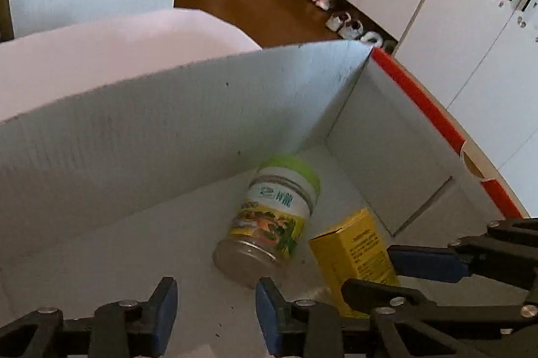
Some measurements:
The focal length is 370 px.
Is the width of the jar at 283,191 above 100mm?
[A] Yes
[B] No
B
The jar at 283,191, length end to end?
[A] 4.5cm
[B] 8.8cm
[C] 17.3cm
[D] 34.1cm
B
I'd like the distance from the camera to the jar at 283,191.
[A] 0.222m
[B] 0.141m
A
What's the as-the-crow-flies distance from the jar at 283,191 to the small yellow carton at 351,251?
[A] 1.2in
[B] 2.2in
B
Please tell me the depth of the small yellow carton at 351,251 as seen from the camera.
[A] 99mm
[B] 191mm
B
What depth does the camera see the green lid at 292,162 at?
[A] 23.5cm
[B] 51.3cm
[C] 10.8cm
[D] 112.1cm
A
